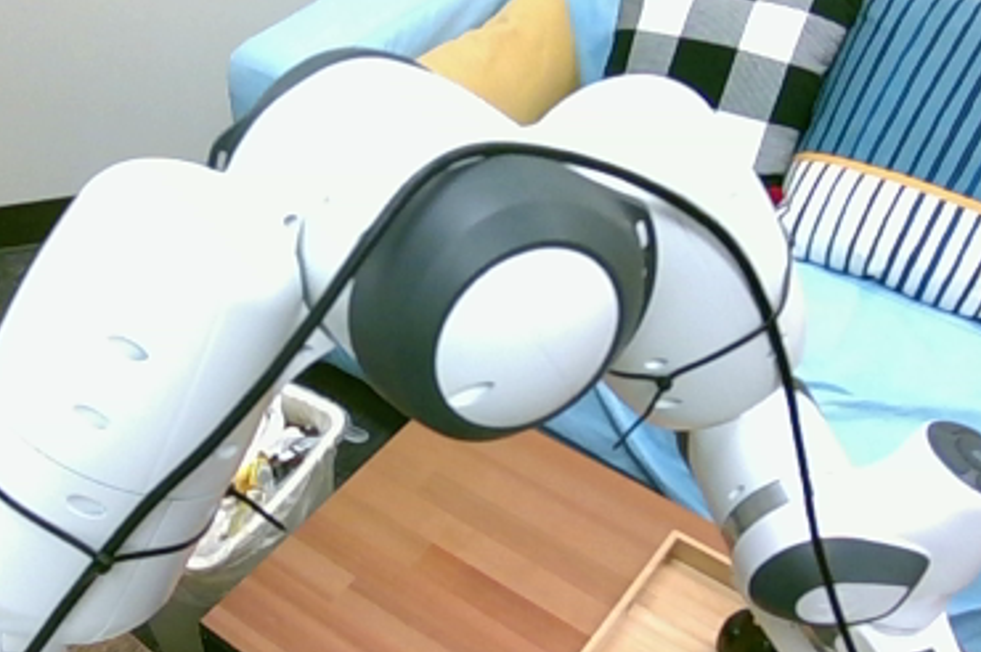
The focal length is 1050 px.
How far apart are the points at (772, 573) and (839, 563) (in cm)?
3.9
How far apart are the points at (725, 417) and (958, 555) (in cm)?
26.1
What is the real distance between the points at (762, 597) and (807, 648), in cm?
17.8
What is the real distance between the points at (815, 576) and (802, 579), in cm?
0.8
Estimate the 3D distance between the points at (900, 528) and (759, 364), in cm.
23.3
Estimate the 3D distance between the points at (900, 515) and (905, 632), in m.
0.122
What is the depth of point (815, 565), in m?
0.642
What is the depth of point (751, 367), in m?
0.489
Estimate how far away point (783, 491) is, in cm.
66.8
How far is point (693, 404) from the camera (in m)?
0.505
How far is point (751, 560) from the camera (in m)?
0.668
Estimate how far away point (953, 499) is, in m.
0.638
